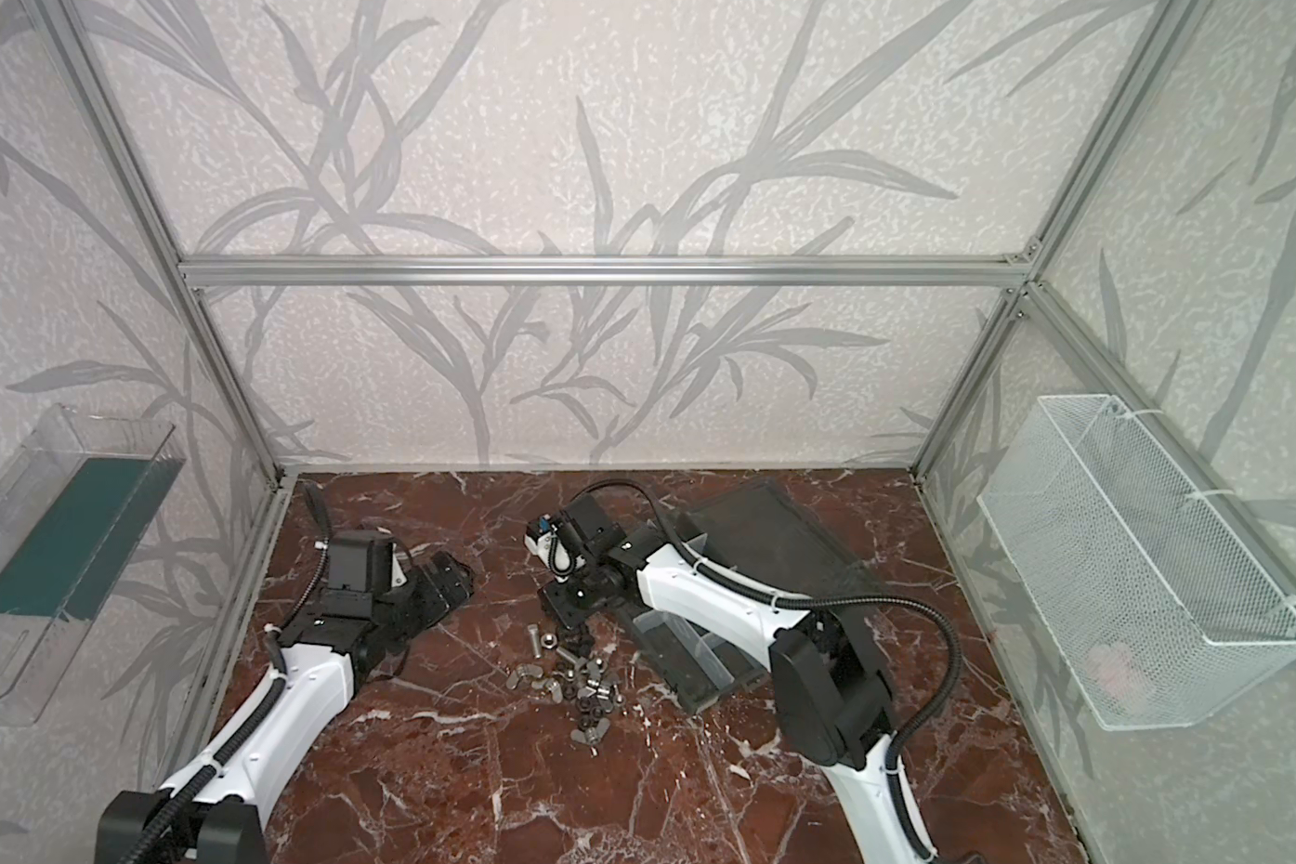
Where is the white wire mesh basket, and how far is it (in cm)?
(1153, 632), 77.4 cm
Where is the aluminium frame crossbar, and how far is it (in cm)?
(233, 268), 96.2 cm
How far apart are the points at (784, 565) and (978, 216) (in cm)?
55.6
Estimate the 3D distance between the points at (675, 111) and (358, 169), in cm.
40.8
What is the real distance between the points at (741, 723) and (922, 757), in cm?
23.7
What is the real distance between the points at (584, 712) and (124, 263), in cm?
84.0
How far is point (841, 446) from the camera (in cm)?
126.2
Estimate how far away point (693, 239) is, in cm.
96.2
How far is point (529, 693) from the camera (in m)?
0.961
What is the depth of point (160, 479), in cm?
75.2
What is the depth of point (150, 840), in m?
0.405
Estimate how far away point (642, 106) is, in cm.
83.1
